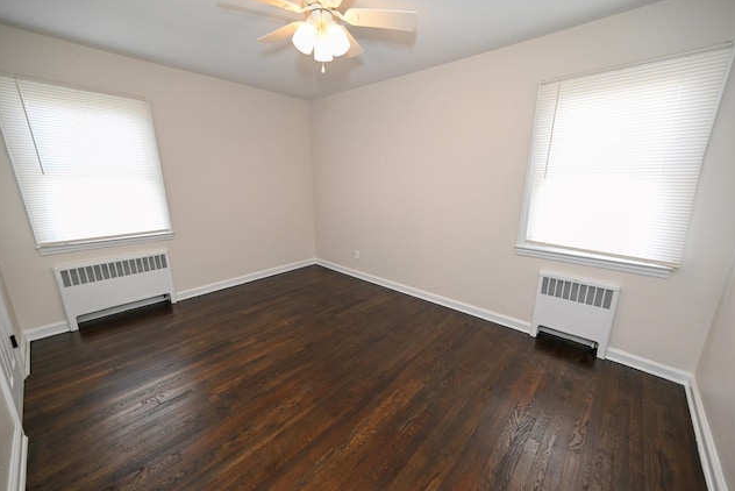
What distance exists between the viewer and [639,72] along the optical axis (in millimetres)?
1883

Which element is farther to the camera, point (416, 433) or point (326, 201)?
point (326, 201)

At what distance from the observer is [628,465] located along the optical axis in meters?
1.44

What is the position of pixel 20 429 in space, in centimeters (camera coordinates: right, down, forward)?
(-186, 99, 153)

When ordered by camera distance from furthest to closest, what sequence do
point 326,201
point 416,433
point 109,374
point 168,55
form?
point 326,201, point 168,55, point 109,374, point 416,433

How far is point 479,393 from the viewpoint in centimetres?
193

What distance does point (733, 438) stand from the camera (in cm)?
129

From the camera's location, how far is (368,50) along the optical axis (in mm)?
2490

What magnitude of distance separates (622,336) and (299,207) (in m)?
3.97

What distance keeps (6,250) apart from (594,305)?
4.83 m

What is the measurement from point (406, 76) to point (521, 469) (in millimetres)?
3382

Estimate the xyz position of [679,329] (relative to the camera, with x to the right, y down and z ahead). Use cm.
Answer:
(220, 59, 198)

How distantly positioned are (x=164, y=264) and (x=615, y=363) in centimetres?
438

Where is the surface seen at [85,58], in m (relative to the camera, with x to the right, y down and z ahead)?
(-2.47, -1.64, 2.50)

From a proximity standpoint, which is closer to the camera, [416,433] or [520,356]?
[416,433]

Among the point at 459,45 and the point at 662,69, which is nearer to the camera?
the point at 662,69

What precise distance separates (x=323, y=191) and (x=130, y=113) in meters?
2.31

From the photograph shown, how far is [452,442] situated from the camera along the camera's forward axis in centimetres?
157

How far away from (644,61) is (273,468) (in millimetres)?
3288

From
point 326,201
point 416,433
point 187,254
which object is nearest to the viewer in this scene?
point 416,433

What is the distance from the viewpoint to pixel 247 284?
3.88 m

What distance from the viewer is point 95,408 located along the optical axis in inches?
70.5

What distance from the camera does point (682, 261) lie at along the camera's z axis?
6.25ft
